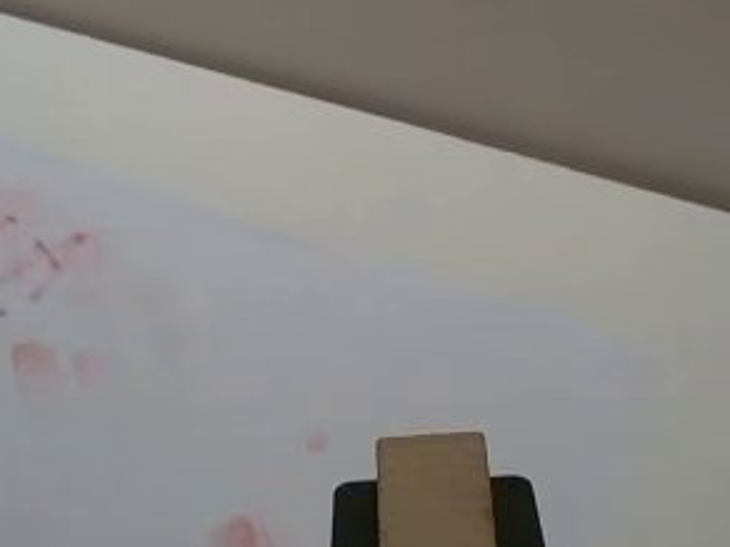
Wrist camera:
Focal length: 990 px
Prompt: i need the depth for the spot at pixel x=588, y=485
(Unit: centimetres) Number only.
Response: 29.6

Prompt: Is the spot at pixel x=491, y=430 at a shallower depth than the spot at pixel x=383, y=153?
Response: Yes.

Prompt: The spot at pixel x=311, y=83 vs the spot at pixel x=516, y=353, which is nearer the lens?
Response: spot at pixel x=516, y=353

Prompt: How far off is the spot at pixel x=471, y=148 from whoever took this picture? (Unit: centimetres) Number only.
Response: 41.3

